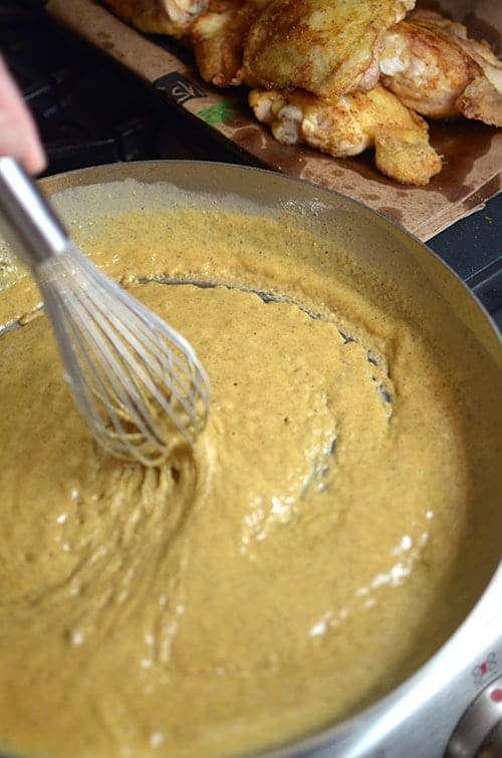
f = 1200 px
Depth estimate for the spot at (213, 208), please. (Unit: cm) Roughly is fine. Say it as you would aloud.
Seventy-four centimetres
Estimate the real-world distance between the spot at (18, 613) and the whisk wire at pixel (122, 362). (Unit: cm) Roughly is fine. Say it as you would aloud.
Fourteen centimetres
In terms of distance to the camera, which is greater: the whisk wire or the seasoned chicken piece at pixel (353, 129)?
The seasoned chicken piece
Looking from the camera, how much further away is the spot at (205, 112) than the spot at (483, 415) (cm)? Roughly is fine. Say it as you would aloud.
Twenty centimetres
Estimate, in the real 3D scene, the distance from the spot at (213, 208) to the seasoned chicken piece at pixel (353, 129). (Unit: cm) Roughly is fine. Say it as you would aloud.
Twelve centimetres
